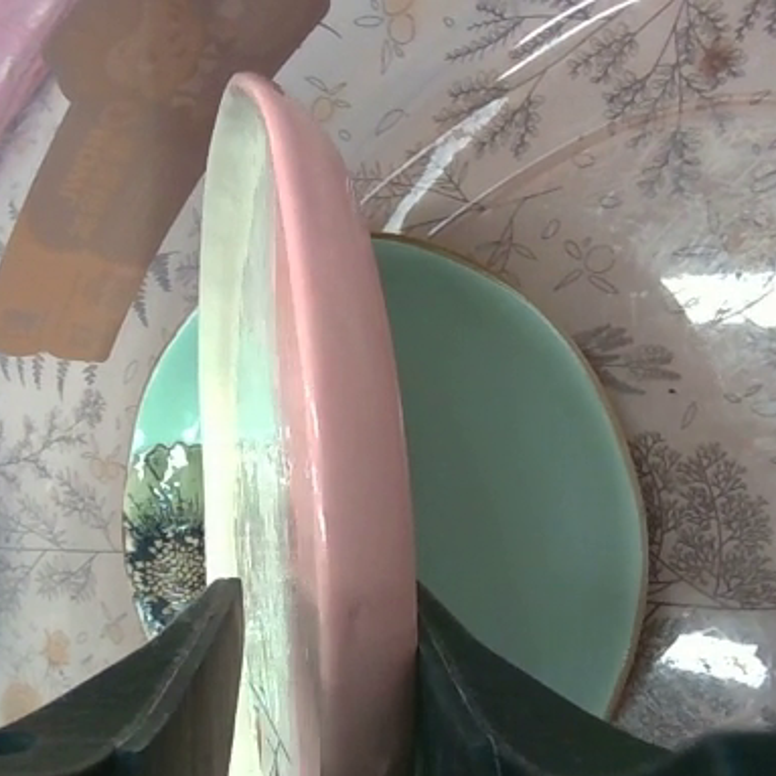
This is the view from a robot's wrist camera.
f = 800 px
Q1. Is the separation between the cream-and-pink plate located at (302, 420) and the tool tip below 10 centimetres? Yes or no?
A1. Yes

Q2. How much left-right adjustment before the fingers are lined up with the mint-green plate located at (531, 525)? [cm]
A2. Right 5.9 centimetres

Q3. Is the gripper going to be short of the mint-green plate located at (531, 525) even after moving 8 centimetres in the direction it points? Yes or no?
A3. No

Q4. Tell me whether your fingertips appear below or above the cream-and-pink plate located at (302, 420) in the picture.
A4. Below

